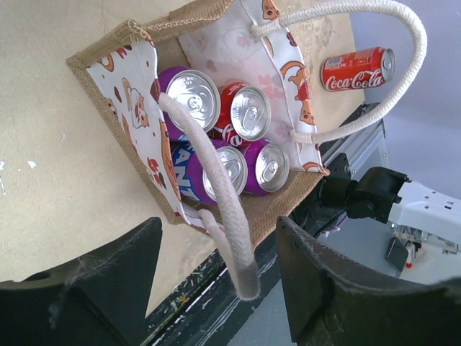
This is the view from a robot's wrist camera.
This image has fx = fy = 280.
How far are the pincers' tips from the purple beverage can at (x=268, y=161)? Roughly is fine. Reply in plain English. It measures 17cm.
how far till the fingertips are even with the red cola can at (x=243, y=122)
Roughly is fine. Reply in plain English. The red cola can at (x=243, y=122): 14cm.
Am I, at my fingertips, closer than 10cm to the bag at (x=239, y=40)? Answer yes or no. no
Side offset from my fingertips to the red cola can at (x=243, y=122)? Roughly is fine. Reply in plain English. It comes to 2cm right.
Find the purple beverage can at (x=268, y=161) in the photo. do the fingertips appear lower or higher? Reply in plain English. In the photo, the fingertips appear lower than the purple beverage can at (x=268, y=161).
